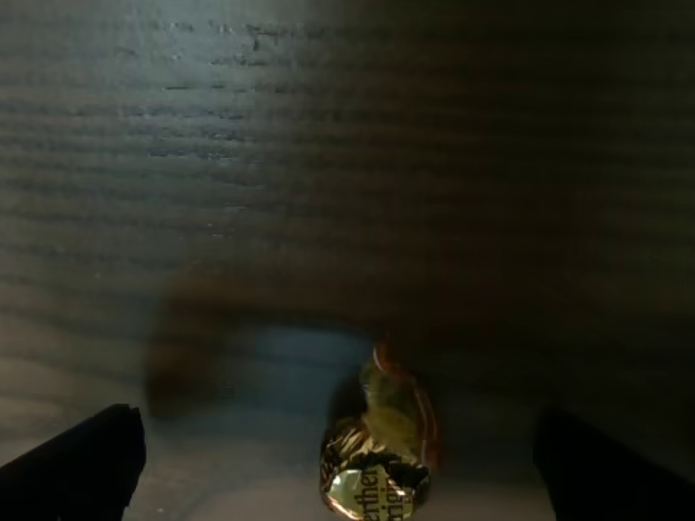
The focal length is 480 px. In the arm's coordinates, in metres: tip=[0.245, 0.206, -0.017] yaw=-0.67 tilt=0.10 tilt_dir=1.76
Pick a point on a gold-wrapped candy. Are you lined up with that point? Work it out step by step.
Gold-wrapped candy: pixel (378, 445)
Spot straight below the gripper: (346, 410)
Error right in the picture: about 0.008 m
Error up in the picture: about 0.005 m (as if seen from straight overhead; perspective puts the point's pixel below the landing spot)
Picture right, in the arm's axes = (cos(yaw), sin(yaw)) = (cos(-0.67), sin(-0.67)) = (0.784, -0.621)
Picture up, in the arm's axes = (-sin(yaw), cos(yaw)) = (0.621, 0.784)
Move = error right * picture right + error up * picture up = 0.008 * (0.784, -0.621) + 0.005 * (0.621, 0.784) = (0.009, -0.001) m
Goal = tip + move = (0.245, 0.206) + (0.009, -0.001) = (0.254, 0.205) m
Length of the move = sqrt(0.009^2 + (-0.001)^2) = 0.009 m
Lined up (within 0.02 m)? 0.009 < 0.02, so yes
